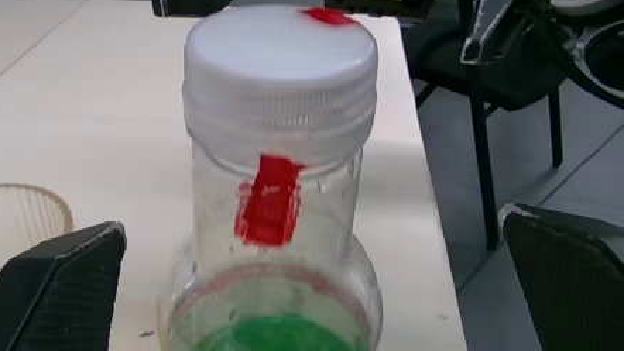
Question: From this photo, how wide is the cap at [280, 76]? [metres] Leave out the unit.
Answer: 0.036

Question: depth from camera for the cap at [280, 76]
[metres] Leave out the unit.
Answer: 0.098

